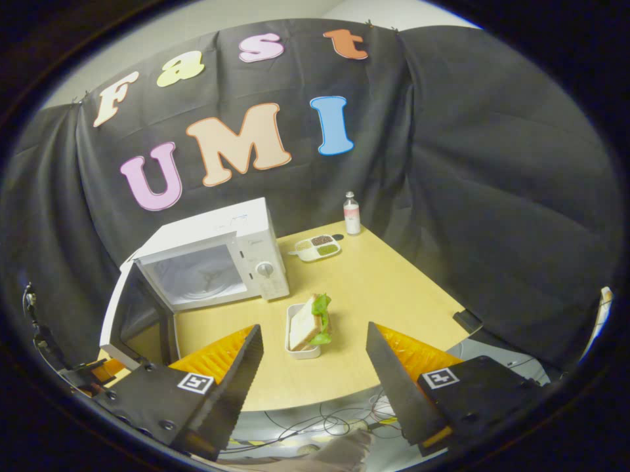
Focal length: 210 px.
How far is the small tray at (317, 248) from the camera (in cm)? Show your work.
True size ≈ 17.2 cm
Edges: (294, 254), (338, 242)
Apparent size = √((338 − 294)² + (254 − 242)²) = 46 px
Depth = focal length × true size / apparent size = 210 × 17.2 / 46 = 78.5 cm
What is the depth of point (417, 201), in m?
0.967
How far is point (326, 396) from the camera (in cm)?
28.7
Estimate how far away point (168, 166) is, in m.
0.619
